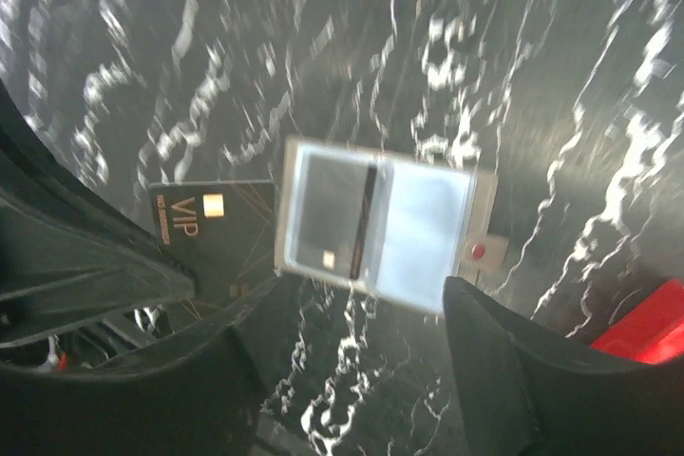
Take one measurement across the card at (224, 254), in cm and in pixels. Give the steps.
Real size ~ 4.7 cm
Edges: (172, 257), (273, 253)
Size in the image = sqrt((273 - 172)**2 + (257 - 253)**2) = 101 px
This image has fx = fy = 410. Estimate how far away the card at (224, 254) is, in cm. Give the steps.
Depth = focal length * real size / size in the image = 410 * 4.7 / 101 = 19.1 cm
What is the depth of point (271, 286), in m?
0.130
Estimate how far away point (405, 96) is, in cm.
28.3
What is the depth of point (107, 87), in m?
0.390
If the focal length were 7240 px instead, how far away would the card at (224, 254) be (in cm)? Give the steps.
Depth = focal length * real size / size in the image = 7240 * 4.7 / 101 = 336.9 cm
